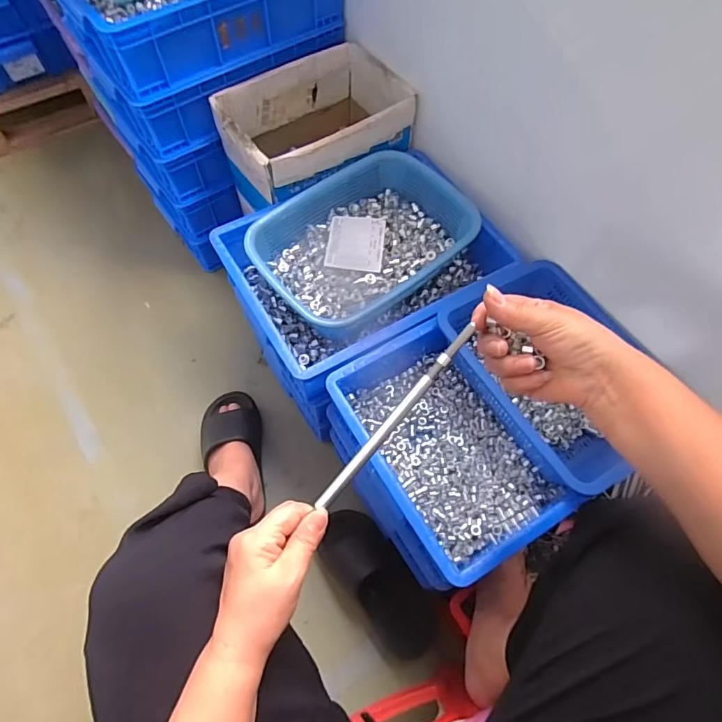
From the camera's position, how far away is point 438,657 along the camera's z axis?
73.7 centimetres

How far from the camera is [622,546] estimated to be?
382 mm

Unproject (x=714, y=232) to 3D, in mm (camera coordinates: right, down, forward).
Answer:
(406, -148, 528)

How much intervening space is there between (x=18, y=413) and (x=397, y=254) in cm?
80.4

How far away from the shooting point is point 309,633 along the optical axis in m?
0.768

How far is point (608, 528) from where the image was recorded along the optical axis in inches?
15.49

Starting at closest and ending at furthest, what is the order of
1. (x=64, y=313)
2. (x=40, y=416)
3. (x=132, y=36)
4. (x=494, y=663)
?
1. (x=494, y=663)
2. (x=132, y=36)
3. (x=40, y=416)
4. (x=64, y=313)

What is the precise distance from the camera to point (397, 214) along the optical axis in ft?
2.650

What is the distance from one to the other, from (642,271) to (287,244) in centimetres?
54.1

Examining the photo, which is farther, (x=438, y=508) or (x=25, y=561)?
(x=25, y=561)

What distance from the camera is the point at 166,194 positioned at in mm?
906

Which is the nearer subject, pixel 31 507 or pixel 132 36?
pixel 132 36

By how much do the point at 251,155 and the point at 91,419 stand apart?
0.602 m

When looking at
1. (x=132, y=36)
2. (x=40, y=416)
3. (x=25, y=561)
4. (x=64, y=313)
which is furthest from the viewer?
(x=64, y=313)

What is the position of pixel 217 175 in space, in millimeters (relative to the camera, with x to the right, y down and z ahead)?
(-277, -357, 882)

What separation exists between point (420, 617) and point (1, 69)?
1549 millimetres

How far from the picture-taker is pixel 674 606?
353 mm

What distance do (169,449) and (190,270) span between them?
1.479 feet

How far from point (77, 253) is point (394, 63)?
33.42 inches

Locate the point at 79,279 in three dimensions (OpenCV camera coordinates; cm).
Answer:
(-65.8, -19.1, 107.2)

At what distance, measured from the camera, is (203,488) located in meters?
0.542

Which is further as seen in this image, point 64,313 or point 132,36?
point 64,313

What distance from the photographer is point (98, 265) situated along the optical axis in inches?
43.24
